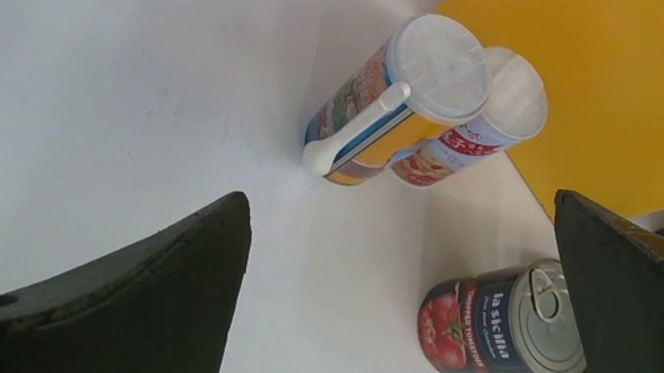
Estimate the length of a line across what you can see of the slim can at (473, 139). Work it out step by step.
Actual size ≈ 10.9 cm
Edges: (442, 179), (532, 66)
Size in pixels = √((532 − 442)² + (179 − 66)²) = 144 px
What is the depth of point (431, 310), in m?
0.370
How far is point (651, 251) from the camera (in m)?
0.094
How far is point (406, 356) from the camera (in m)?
0.369
